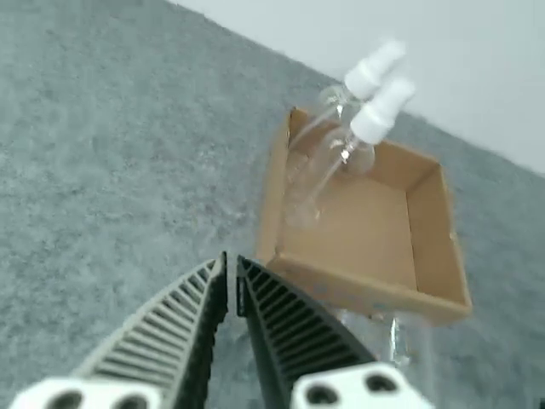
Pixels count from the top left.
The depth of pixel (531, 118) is 56.4 centimetres.
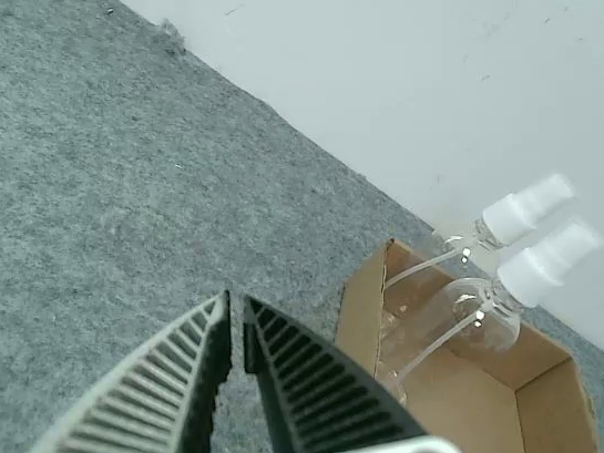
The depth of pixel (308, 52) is 41.8 centimetres.
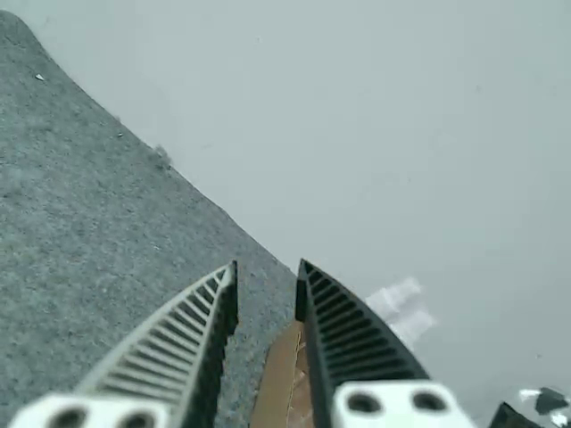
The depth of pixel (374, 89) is 41.9 centimetres.
